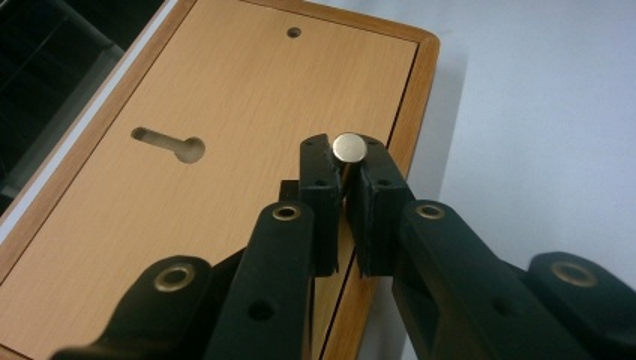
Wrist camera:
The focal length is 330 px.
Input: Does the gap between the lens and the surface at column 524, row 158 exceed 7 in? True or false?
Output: False.
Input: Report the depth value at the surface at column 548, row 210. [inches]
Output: 4.0
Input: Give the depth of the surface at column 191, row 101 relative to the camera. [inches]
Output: 5.2
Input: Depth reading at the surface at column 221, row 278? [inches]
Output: 2.5
